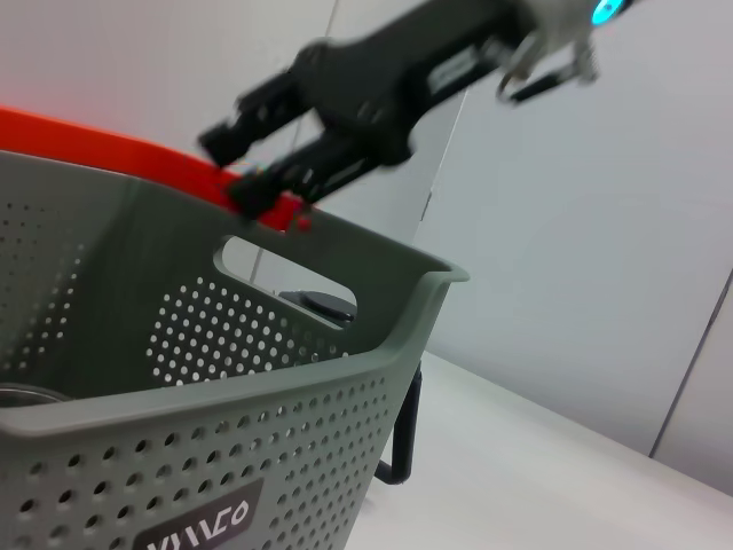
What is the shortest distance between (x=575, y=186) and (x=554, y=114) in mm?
99

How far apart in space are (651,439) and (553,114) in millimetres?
434

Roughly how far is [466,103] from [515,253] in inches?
8.59

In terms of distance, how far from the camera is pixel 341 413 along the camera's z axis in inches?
11.38

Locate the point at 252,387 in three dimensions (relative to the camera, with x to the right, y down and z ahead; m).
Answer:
(-0.033, 0.033, 0.213)

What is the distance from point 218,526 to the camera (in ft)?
0.78

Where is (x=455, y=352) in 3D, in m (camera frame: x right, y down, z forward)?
(0.136, 0.103, 0.988)

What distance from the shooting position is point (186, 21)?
1.569 ft

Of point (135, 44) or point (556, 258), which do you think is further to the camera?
point (556, 258)

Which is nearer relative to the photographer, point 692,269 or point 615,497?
point 615,497

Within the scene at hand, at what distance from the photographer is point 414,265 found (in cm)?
38.5

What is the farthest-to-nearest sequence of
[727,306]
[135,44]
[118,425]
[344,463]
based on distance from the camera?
[727,306], [135,44], [344,463], [118,425]

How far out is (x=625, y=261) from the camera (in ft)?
2.91

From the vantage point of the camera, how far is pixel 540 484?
64.6cm

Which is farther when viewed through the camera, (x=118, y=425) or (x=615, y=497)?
(x=615, y=497)

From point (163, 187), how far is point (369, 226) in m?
0.42

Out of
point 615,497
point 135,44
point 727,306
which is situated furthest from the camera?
point 727,306

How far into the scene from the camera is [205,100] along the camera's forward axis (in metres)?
0.52

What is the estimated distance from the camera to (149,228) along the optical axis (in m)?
0.47

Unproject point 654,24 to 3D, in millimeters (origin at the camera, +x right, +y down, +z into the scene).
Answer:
(361, -313, 863)

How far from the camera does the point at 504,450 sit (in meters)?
0.70

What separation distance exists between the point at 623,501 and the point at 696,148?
0.44 metres
